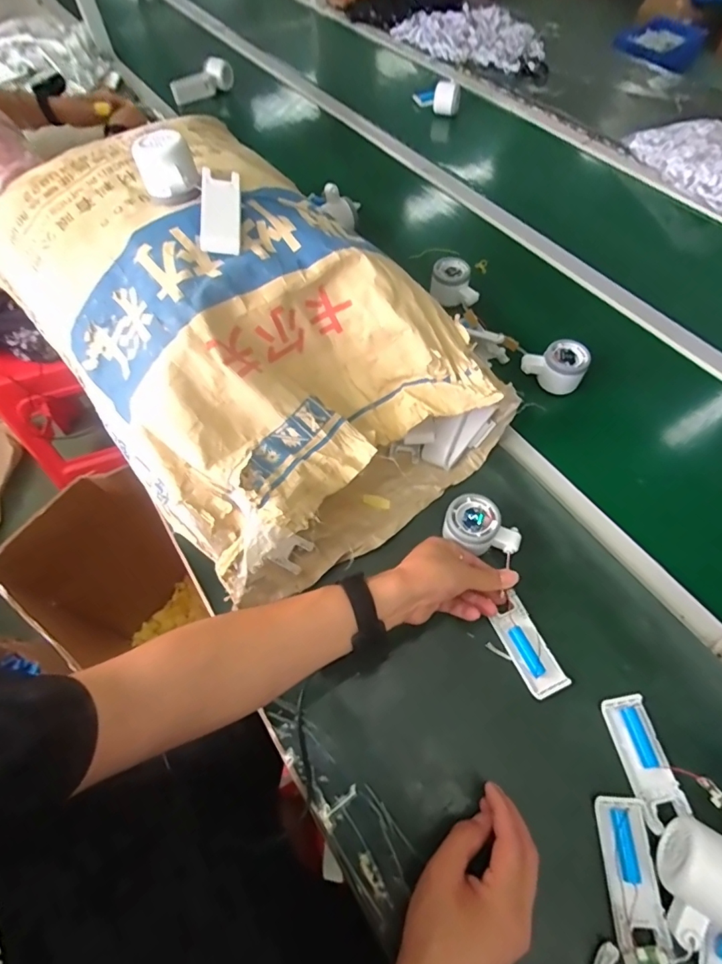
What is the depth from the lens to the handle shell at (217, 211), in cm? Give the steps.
Edge pixels: (232, 172), (230, 255)
True span parallel to the image plane ≈ 8.5 cm
Span in the image = √((232 − 230)² + (255 − 172)²) = 83 px
Focal length ≈ 470 px
Depth = focal length × true span / span in the image = 470 × 8.5 / 83 = 48.1 cm
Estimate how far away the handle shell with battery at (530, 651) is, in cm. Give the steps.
Edge pixels: (507, 592), (567, 687)
True span parallel to the image plane ≈ 11.5 cm
Span in the image = √((567 − 507)² + (687 − 592)²) = 112 px
Depth = focal length × true span / span in the image = 470 × 11.5 / 112 = 48.3 cm
